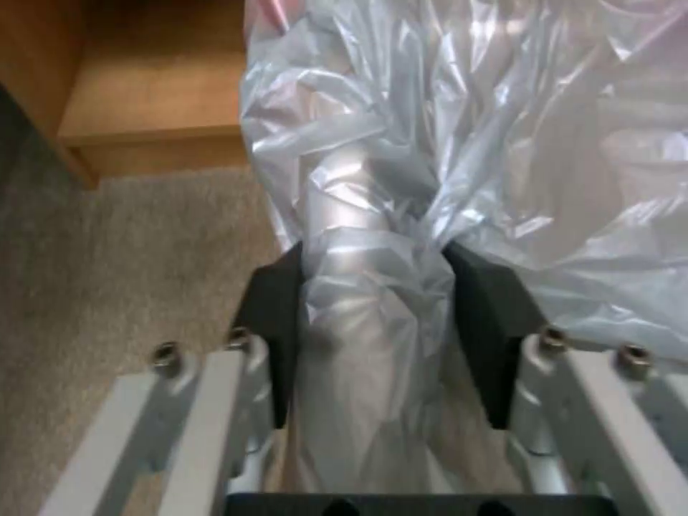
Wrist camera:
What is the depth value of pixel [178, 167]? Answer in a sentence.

The depth of pixel [178, 167] is 42.9 centimeters.

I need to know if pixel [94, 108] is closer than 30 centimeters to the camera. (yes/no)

No

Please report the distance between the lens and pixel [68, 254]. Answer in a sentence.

From the viewpoint of this photo, pixel [68, 254] is 39.5 centimeters away.

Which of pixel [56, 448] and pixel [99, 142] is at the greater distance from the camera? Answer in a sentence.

Measured from the camera, the farther of pixel [56, 448] and pixel [99, 142] is pixel [99, 142].

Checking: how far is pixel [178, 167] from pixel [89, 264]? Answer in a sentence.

The Euclidean distance from pixel [178, 167] to pixel [89, 264] measures 12.8 centimeters.

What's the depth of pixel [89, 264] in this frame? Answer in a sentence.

In camera coordinates, pixel [89, 264] has a depth of 39.1 centimeters.

